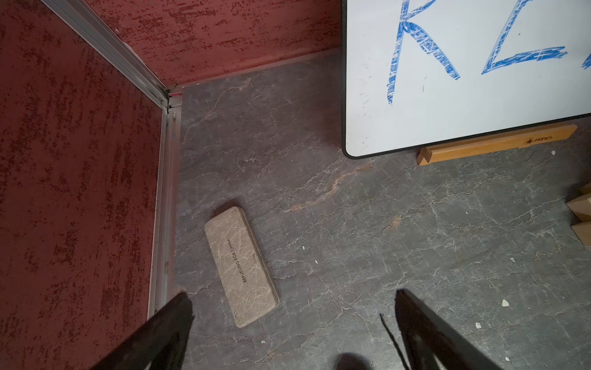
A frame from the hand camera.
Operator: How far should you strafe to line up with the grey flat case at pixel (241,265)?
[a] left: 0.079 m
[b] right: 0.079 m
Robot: a
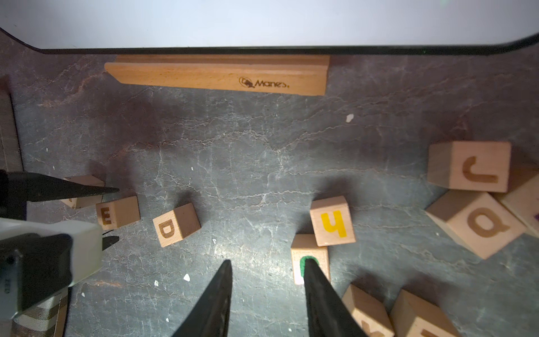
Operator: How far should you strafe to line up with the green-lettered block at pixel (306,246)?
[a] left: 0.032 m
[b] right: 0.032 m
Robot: b
